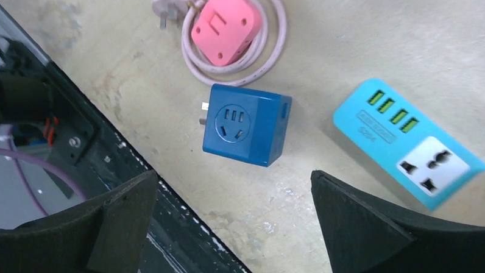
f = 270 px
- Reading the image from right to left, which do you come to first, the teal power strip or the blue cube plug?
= the teal power strip
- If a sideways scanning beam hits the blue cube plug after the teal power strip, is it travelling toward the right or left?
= left
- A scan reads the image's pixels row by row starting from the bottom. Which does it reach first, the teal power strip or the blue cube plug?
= the teal power strip
